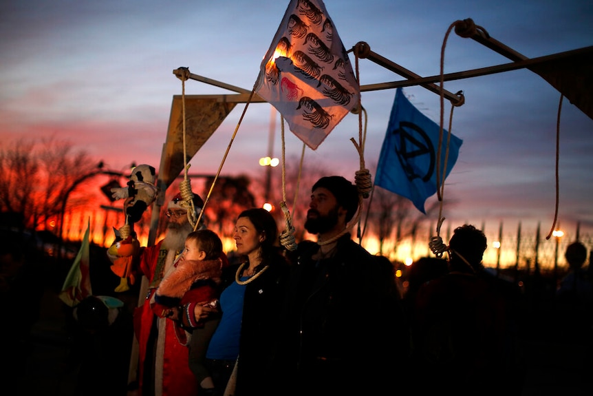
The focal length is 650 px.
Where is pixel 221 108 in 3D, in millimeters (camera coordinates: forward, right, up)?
(5922, -688, 817)

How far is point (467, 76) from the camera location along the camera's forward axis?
170 inches

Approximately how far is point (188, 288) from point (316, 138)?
1.44m

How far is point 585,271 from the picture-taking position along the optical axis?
15500mm

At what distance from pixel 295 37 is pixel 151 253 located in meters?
2.43

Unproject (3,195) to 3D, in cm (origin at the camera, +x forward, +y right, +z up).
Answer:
(2286, -1032, 10)

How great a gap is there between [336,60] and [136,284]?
3372 millimetres

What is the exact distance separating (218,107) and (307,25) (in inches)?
77.1

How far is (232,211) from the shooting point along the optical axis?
29781 millimetres

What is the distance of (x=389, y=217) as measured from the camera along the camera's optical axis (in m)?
27.5

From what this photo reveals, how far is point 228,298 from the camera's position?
448 centimetres

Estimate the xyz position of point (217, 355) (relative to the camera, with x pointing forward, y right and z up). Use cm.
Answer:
(437, -54, -106)

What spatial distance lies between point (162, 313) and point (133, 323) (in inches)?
53.0

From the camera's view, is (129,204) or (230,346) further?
(129,204)

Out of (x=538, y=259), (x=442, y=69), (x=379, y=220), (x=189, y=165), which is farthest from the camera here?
(x=379, y=220)

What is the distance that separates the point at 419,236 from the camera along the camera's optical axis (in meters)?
18.2

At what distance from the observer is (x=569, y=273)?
1605cm

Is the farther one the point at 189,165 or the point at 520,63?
the point at 189,165

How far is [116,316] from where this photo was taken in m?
5.94

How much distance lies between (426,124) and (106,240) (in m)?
17.5

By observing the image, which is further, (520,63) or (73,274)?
(73,274)

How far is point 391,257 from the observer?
72.0 ft

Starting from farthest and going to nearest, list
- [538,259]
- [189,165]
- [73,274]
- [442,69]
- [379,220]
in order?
[379,220], [538,259], [73,274], [189,165], [442,69]
